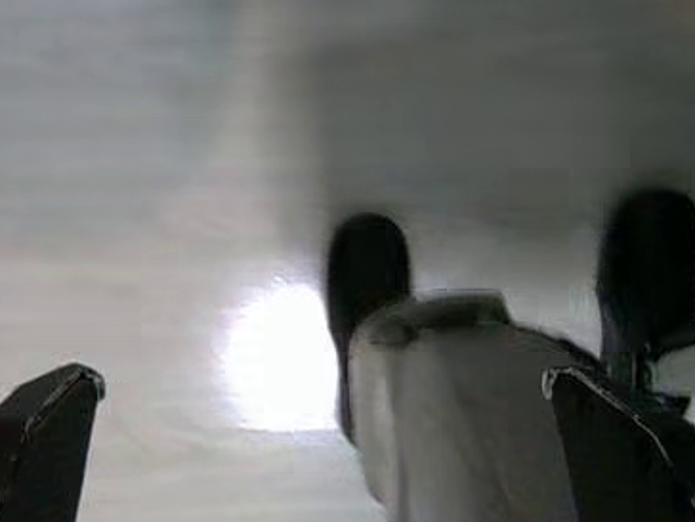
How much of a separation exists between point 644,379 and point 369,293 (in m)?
0.202

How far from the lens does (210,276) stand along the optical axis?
633 mm

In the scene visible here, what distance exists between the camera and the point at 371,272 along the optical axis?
59.8cm

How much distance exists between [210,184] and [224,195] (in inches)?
0.57

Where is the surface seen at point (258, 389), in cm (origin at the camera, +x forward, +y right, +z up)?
(64.8, -7.5, -10.7)

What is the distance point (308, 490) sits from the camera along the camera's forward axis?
2.171ft

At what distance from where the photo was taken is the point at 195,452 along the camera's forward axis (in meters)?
0.656

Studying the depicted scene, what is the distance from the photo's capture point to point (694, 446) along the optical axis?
0.287 feet

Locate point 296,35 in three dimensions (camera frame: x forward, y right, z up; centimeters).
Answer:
(60.5, -4.0, 17.6)

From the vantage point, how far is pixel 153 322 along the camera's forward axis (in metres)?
0.639

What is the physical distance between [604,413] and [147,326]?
57.5 cm

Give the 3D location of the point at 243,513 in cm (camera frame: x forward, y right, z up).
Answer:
(66.7, -9.1, -21.8)

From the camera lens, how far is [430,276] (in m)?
0.632

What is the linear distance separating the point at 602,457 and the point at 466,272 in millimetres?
537

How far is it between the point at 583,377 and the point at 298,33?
1.756 ft

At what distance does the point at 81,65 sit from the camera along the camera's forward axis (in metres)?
0.610

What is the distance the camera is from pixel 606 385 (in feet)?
0.346

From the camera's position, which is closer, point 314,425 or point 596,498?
point 596,498

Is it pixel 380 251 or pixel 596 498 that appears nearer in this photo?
pixel 596 498

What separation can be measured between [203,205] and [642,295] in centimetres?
34.2
